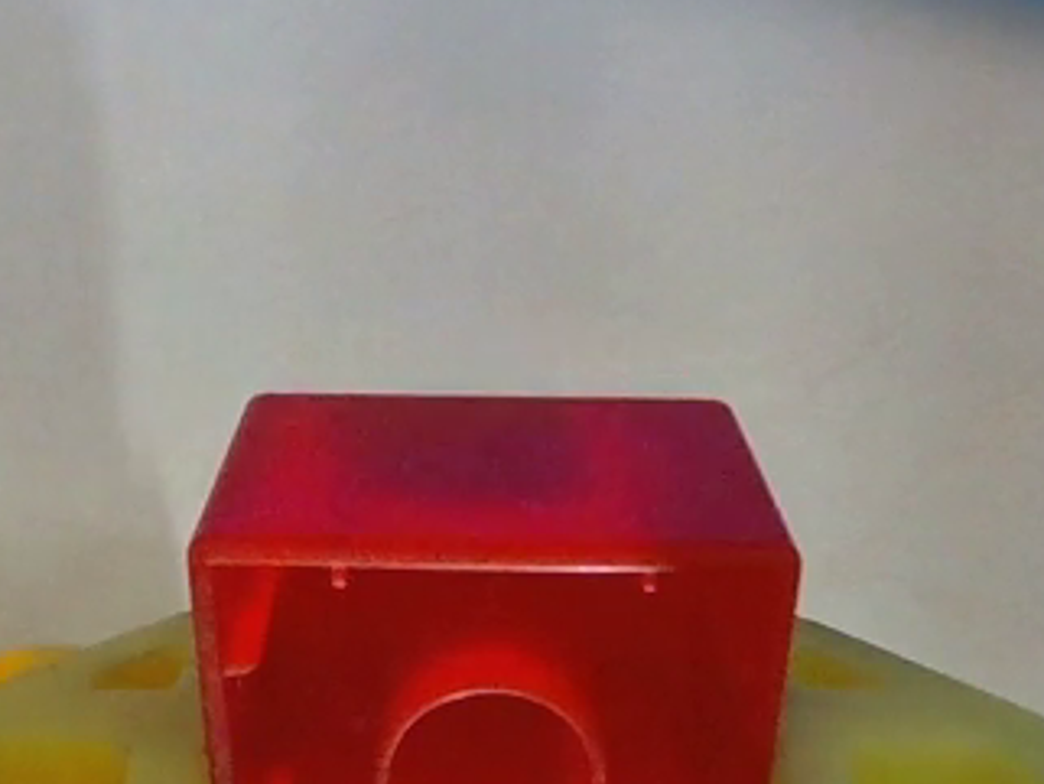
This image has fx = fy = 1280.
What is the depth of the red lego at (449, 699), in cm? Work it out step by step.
True span ≈ 3.0 cm
Endpoints: (203, 699), (778, 699)
Span in the image = 778 − 203 = 575 px
Distance = focal length × true span / span in the image = 1280 × 3.0 / 575 = 6.7 cm
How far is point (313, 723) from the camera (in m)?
0.067
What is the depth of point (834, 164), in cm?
16.7
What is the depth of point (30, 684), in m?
0.078
